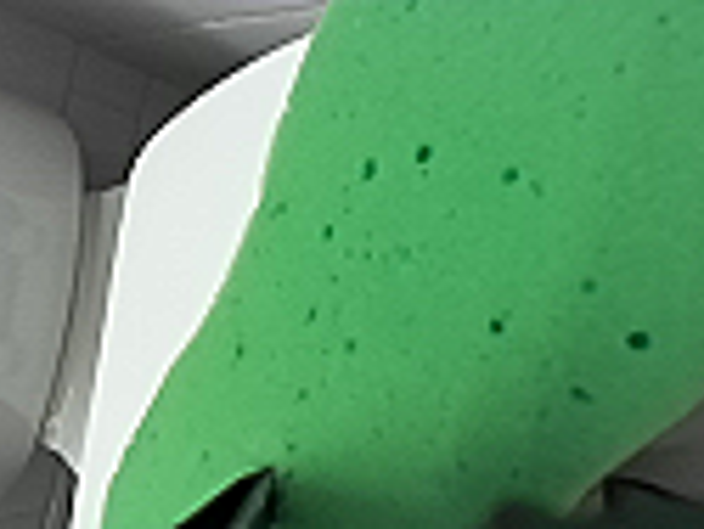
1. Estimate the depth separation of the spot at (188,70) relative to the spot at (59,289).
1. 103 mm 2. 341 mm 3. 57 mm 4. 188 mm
1.
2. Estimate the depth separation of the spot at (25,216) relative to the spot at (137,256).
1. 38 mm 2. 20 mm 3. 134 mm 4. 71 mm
4.
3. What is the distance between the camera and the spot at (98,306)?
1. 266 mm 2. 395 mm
2.
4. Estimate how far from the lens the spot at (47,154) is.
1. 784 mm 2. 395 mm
2.
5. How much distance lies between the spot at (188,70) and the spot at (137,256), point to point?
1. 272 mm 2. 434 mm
1.
